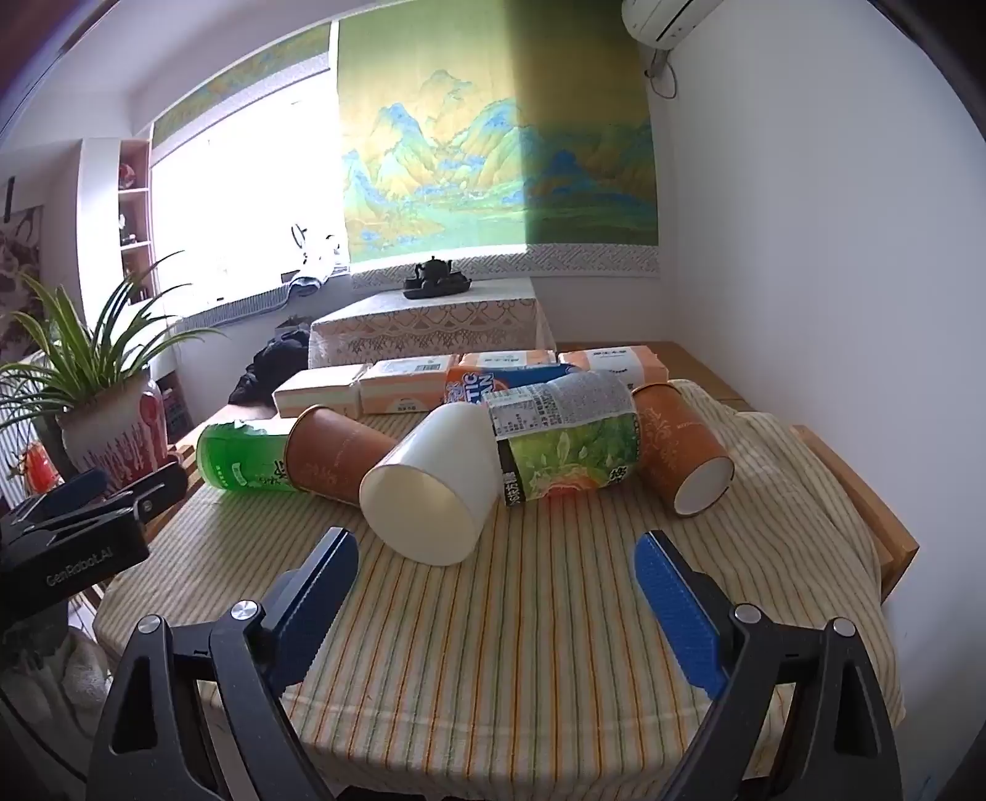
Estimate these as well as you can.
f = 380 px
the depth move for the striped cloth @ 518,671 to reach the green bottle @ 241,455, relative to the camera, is farther
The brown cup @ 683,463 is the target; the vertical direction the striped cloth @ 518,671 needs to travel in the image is up.
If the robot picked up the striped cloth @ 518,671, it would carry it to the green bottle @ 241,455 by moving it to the left in the frame.
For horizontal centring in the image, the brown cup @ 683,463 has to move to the left.
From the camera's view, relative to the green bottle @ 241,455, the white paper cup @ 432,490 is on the right.
